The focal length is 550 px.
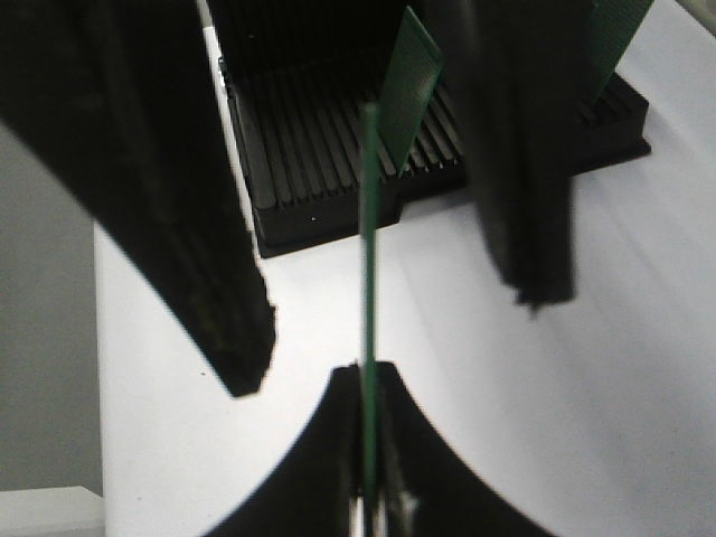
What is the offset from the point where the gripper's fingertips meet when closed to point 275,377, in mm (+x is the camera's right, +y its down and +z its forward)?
(-47, 36, 190)

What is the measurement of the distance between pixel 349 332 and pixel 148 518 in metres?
0.137

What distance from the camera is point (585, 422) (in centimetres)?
28.1

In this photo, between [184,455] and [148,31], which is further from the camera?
[184,455]

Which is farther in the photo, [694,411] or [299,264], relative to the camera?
[299,264]

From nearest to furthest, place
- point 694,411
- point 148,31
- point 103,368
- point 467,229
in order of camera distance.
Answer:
1. point 148,31
2. point 694,411
3. point 103,368
4. point 467,229

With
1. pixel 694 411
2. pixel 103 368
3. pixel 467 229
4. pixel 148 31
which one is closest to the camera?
pixel 148 31

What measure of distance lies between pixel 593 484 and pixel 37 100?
28.1 centimetres

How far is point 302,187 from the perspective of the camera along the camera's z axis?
13.15 inches

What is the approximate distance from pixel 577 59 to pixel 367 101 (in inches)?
12.82

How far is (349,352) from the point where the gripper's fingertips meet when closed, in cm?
19.7

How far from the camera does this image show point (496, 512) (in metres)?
0.065

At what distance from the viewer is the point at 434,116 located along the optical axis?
365 mm

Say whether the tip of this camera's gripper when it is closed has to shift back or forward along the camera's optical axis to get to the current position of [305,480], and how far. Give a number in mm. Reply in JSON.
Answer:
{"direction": "back", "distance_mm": 43}

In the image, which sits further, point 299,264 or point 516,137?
point 299,264

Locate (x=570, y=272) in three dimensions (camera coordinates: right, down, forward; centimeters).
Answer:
(3.3, 0.3, 8.6)

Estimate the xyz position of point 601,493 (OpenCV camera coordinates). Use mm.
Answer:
(116, 112, 262)

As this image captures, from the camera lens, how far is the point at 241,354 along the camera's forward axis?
0.085 meters

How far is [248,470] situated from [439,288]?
0.146 meters

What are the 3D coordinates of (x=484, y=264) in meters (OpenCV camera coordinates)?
(0.079, 0.005, 0.336)

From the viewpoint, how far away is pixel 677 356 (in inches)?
11.64

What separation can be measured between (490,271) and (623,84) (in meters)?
0.154

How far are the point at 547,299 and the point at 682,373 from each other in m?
0.254

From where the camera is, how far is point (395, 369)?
108 millimetres

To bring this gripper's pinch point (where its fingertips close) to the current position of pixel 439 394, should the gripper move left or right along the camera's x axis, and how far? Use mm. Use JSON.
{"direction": "right", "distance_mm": 42}

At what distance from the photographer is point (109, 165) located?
0.067m

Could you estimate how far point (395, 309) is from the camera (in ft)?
1.065
